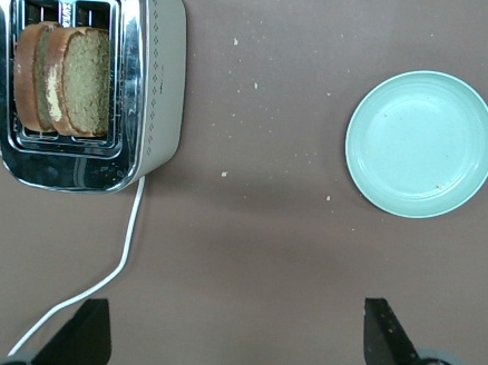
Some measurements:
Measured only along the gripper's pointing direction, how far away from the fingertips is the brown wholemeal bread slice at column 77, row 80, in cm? 24.8
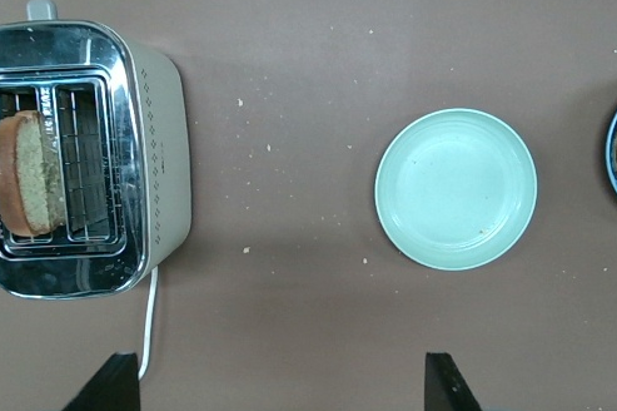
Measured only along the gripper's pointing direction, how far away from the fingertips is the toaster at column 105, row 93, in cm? 26.1
